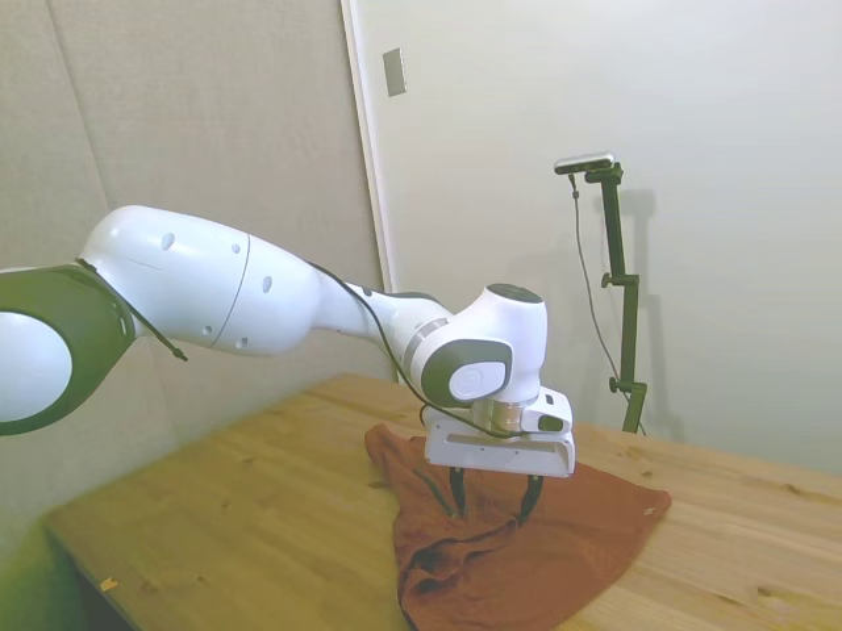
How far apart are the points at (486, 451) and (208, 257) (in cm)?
43.1
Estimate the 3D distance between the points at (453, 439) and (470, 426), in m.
0.033
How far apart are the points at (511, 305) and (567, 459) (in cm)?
23.0
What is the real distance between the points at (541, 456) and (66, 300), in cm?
54.7
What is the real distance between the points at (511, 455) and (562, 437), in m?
0.073
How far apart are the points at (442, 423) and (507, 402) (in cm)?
10.0
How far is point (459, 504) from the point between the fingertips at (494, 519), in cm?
5.9
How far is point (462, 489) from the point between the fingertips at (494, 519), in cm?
7.4
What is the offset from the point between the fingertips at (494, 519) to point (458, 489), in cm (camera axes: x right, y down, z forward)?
-5.2, -5.1, -2.3
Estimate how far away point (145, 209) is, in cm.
42.5
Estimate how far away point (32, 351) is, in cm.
32.6
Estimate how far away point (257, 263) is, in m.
0.444
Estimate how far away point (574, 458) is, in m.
0.666
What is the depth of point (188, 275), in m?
0.417
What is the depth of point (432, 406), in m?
0.692
